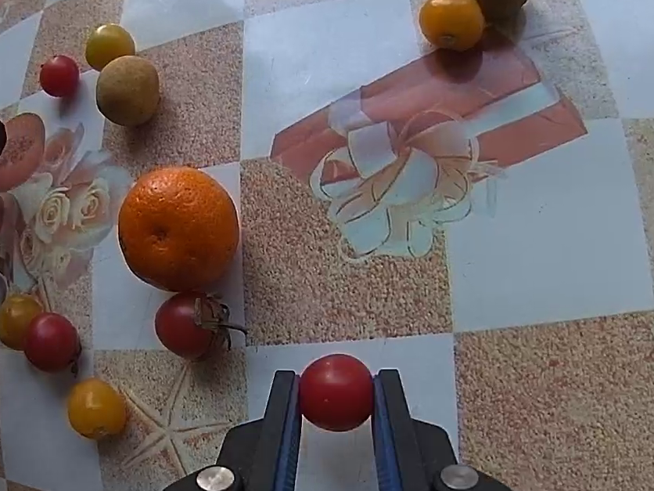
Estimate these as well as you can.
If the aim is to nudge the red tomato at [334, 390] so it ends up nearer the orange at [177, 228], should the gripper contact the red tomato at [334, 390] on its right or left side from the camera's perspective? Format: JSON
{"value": "right"}
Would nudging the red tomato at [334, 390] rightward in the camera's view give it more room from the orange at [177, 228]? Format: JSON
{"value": "yes"}
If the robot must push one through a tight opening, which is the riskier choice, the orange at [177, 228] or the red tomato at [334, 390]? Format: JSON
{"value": "the orange"}
